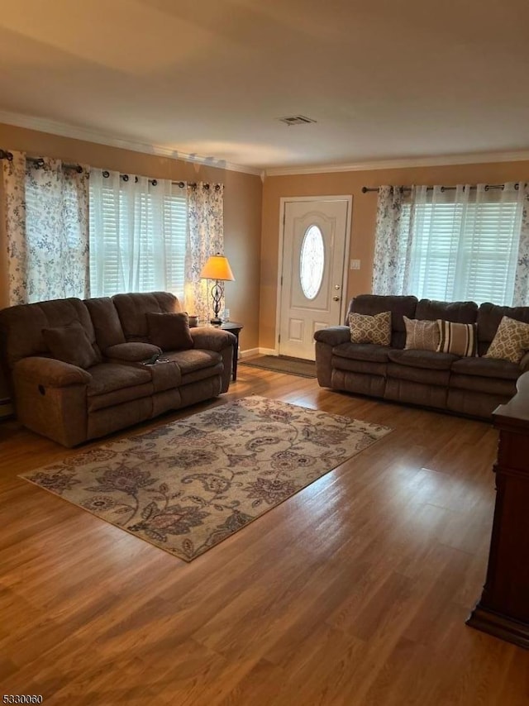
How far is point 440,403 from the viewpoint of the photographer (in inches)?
194

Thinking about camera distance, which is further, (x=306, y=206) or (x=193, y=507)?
(x=306, y=206)

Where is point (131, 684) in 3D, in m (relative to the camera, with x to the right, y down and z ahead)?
(-0.46, 1.14, 1.84)

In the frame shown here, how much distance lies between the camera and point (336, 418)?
475cm

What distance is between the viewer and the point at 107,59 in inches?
114

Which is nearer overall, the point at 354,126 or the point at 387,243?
the point at 354,126

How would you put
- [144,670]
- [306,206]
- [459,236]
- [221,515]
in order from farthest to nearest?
[306,206] > [459,236] > [221,515] > [144,670]

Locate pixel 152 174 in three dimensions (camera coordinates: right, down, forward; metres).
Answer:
(-1.17, -1.86, 5.61)

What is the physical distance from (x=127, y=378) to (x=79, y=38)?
231 cm

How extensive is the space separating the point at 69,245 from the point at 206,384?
1.76 metres

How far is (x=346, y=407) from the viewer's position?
5.12 m

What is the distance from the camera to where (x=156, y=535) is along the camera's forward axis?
9.13 ft

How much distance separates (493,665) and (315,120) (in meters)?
3.66

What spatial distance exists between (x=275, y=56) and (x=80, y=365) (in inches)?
104

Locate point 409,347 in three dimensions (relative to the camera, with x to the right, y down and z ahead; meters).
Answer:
(1.43, -0.05, 5.29)

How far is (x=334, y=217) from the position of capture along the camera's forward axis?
6.58m

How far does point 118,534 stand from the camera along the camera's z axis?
2.79 meters

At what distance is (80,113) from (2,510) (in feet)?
9.84

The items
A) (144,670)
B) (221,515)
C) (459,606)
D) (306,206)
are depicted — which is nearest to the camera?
(144,670)

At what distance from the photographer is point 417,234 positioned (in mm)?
5887

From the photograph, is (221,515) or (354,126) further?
(354,126)

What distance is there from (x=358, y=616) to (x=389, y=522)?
2.75 feet

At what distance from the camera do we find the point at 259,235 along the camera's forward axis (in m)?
7.21
